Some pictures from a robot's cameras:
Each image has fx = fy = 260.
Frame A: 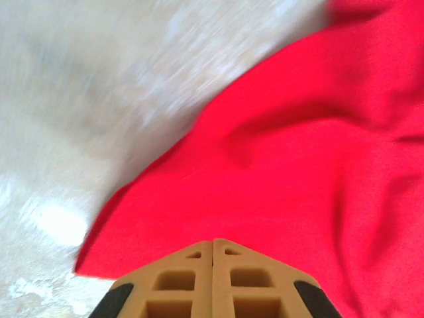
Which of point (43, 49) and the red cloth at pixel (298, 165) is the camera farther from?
the red cloth at pixel (298, 165)

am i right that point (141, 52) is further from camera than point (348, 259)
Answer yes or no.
no

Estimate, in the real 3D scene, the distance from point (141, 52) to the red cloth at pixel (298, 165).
4.4 inches

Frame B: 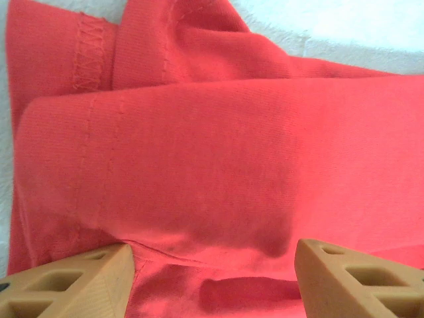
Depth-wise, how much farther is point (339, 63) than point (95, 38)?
1.5 inches

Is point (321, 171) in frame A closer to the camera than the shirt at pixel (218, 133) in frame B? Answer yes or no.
no

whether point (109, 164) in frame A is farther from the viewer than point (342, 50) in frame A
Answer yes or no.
no

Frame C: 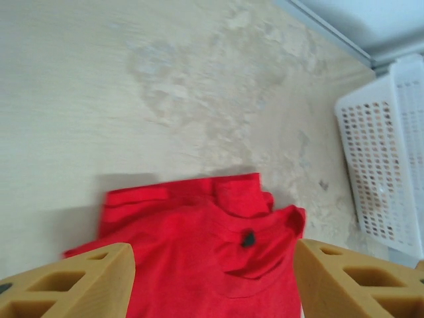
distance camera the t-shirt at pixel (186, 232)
8.7 inches

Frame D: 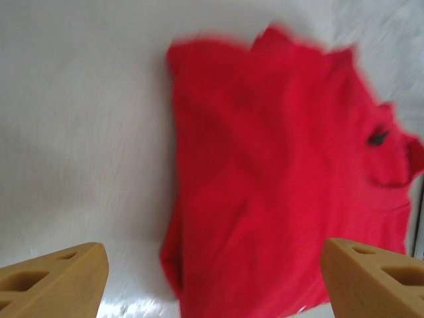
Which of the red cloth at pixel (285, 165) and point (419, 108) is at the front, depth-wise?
the red cloth at pixel (285, 165)

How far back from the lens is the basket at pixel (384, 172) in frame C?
16.5 inches

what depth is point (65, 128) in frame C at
7.2 inches

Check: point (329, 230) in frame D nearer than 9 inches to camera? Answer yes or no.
yes

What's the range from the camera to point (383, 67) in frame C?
27.5 inches

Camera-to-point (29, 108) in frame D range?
3.9 inches

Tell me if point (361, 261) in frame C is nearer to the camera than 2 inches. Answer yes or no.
no

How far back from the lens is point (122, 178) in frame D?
4.9 inches

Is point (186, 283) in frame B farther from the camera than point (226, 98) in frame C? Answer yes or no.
no

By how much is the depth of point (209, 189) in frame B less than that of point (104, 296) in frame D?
1.6 inches

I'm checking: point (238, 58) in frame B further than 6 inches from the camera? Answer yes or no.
no

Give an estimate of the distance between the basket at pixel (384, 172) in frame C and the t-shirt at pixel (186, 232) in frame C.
14.6 inches

